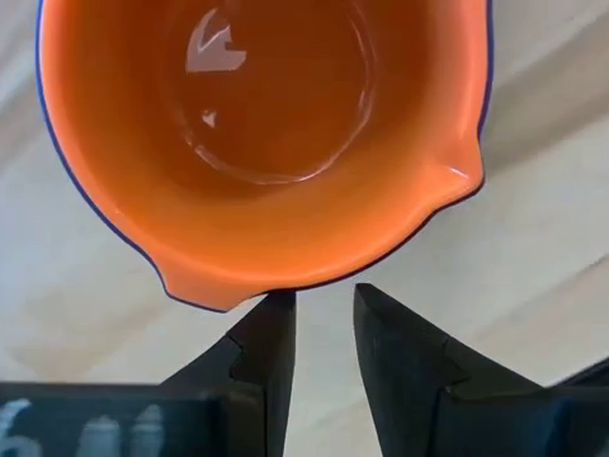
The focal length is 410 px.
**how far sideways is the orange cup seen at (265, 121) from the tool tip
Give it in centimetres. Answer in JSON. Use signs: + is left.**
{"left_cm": 1.9}

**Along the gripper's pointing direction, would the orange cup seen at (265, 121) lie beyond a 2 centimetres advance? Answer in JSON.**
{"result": true}

